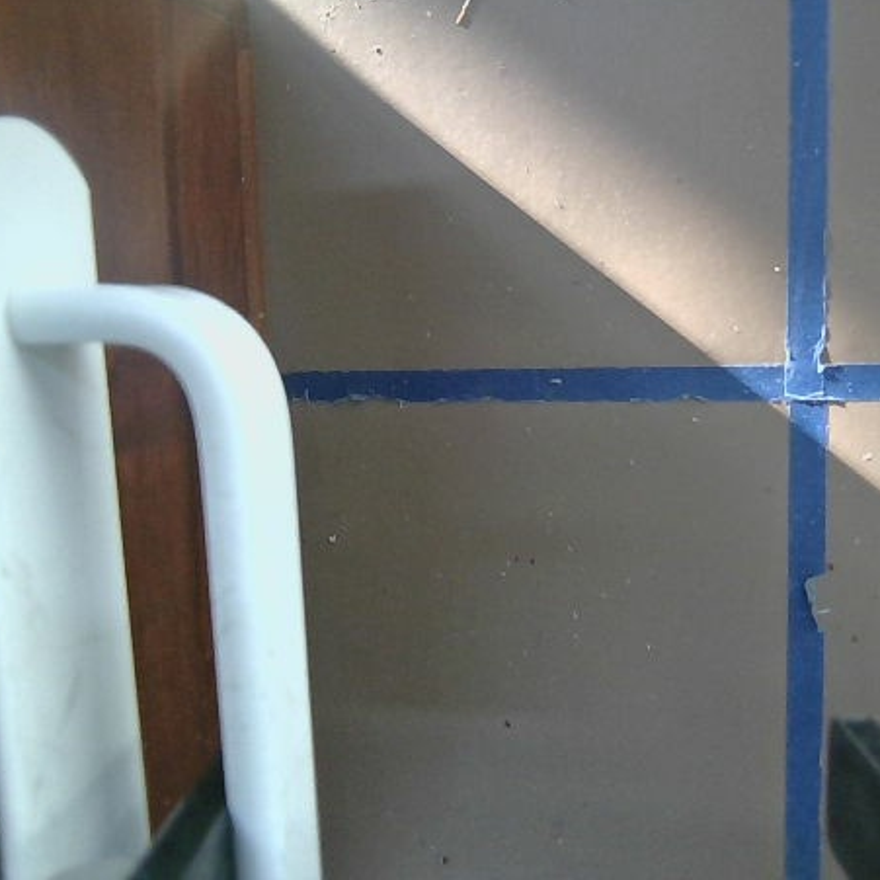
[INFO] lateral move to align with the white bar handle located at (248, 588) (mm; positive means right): -41
